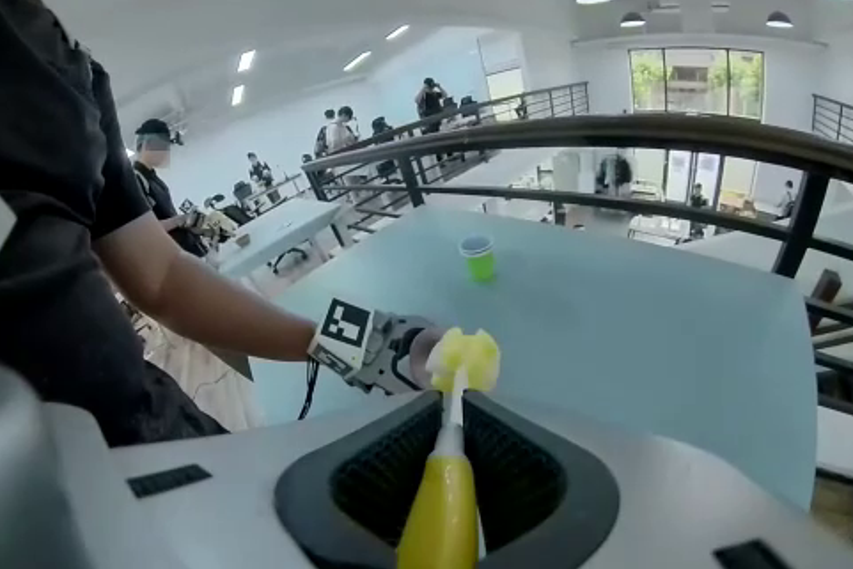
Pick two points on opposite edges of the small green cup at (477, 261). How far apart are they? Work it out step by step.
Actual span: about 9.5 cm
Edges: (477, 236), (477, 280)
Span in the image = 280 - 236 = 44 px
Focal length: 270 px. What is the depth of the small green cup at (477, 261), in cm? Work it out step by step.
Depth = focal length * actual span / span in the image = 270 * 9.5 / 44 = 58.3 cm
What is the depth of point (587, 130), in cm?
59.5
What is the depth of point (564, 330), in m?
0.424
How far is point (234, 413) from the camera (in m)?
1.299
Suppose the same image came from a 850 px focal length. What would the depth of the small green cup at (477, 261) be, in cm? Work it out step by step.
Depth = focal length * actual span / span in the image = 850 * 9.5 / 44 = 183.5 cm
